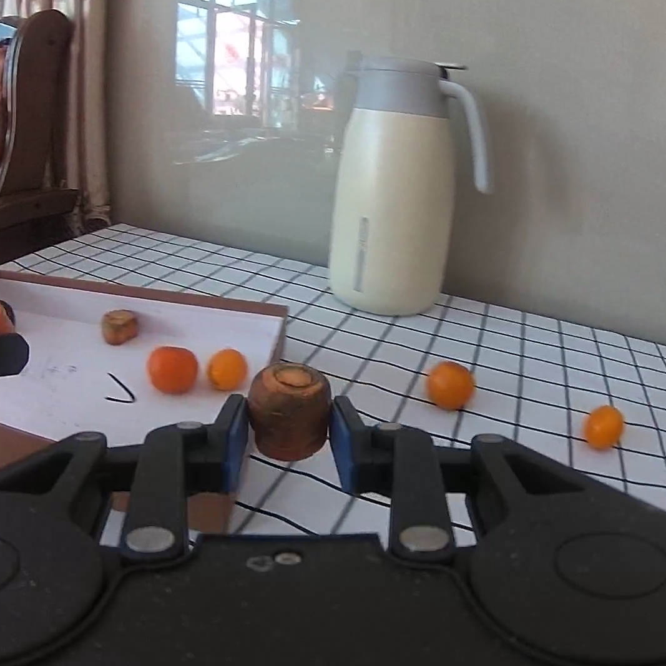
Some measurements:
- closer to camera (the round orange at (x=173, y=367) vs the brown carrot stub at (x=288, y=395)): The brown carrot stub
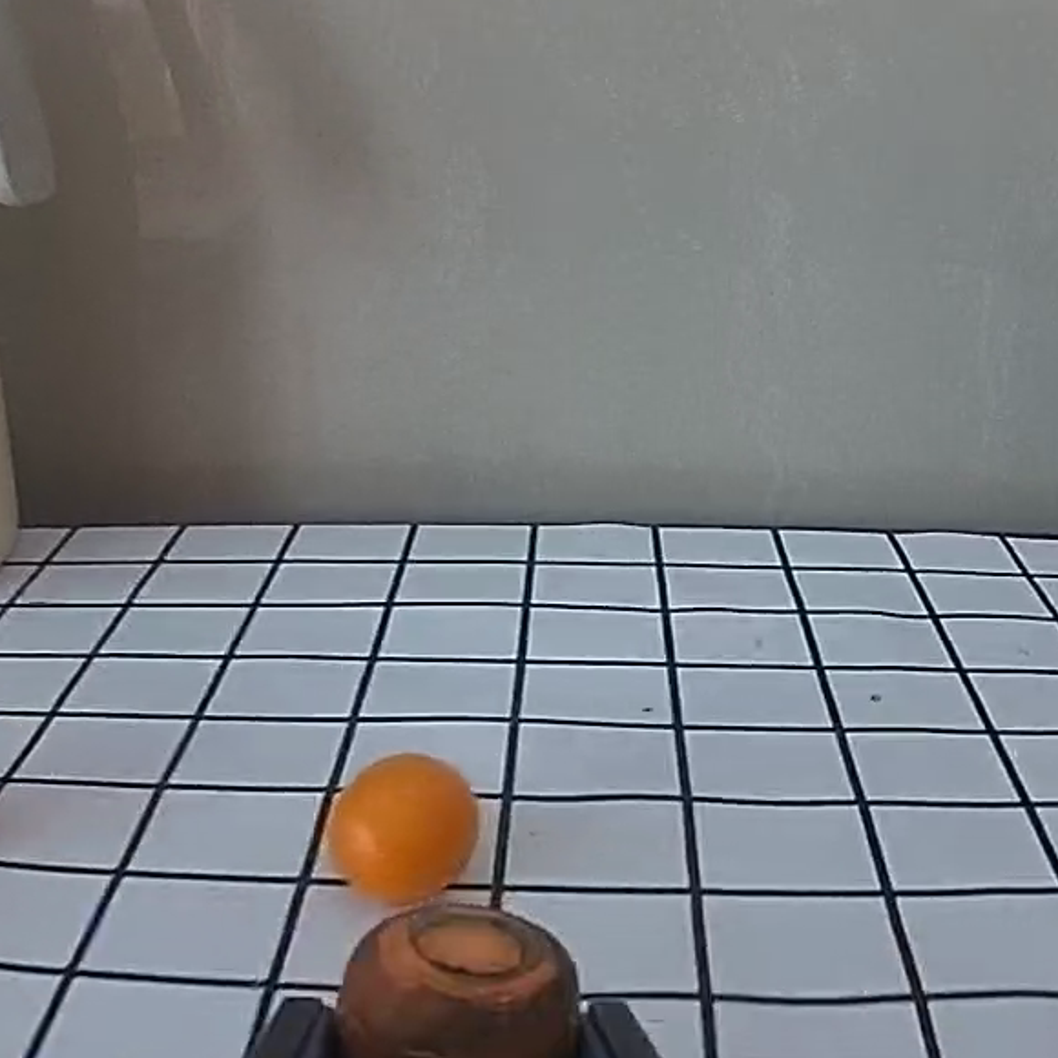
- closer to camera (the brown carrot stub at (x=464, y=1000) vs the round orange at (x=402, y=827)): The brown carrot stub
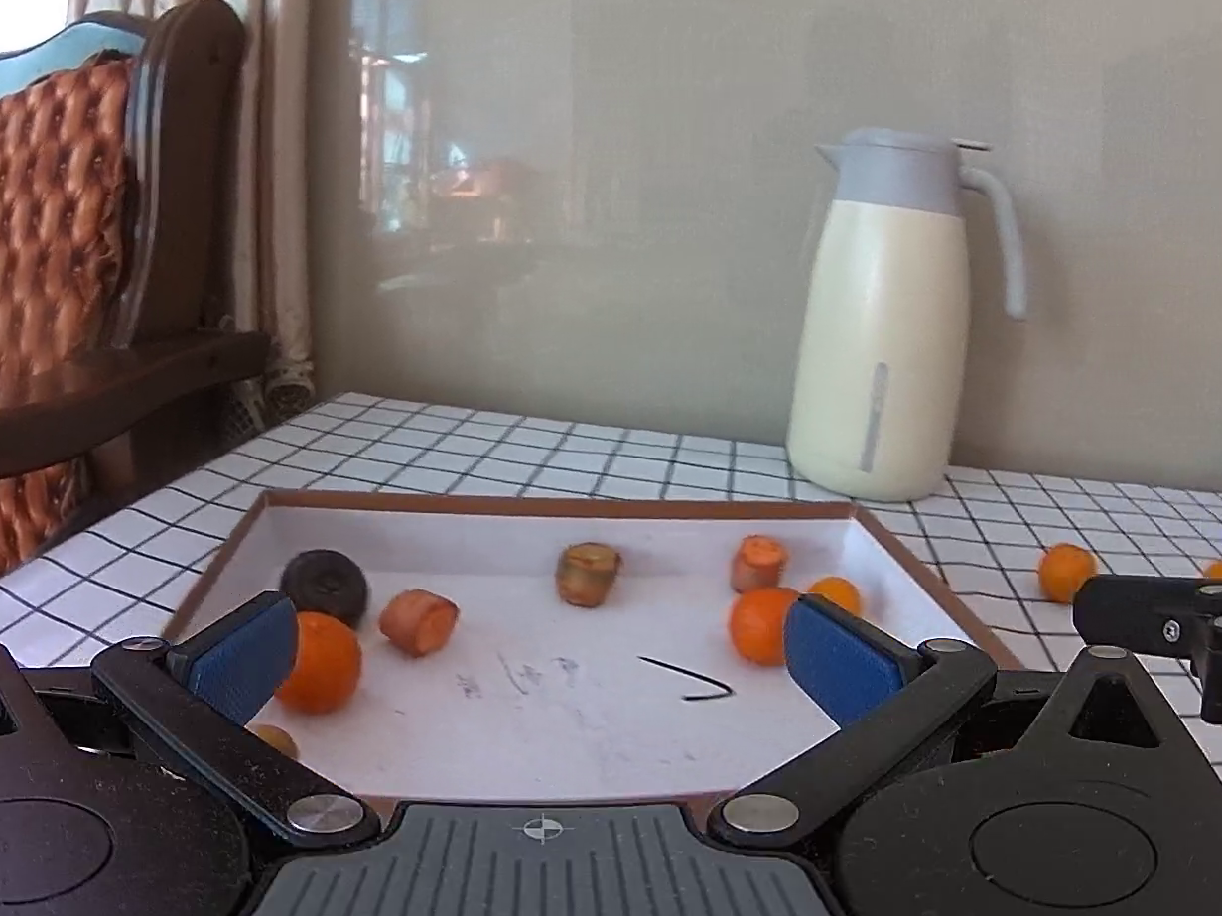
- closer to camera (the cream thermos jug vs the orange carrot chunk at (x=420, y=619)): The orange carrot chunk
